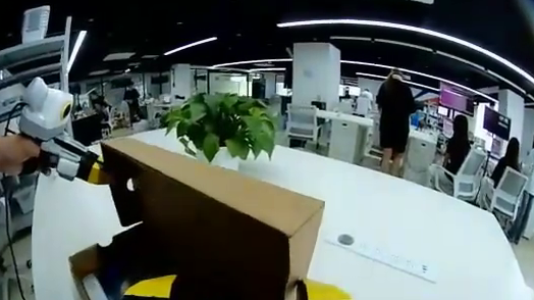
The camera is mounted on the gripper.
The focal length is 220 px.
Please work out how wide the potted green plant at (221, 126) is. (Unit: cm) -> 16.6 centimetres
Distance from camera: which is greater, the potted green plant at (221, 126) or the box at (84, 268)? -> The potted green plant
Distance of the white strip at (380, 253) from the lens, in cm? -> 38.0 centimetres
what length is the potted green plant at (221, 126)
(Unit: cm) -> 36.3 centimetres
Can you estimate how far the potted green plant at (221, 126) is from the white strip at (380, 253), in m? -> 0.535 metres
